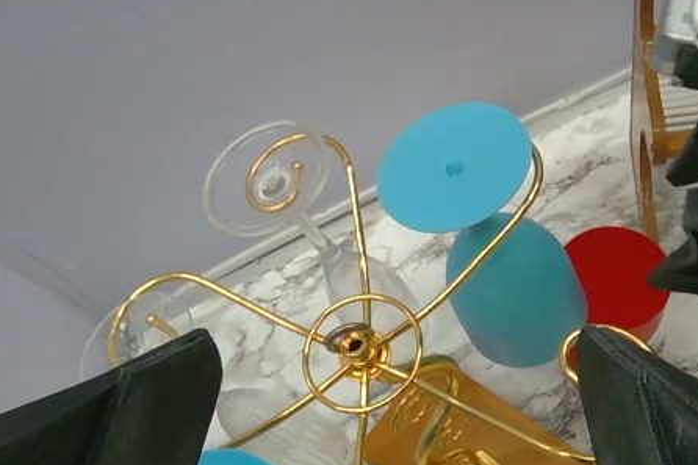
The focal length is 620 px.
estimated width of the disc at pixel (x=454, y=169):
74 millimeters
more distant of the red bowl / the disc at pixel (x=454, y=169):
The red bowl
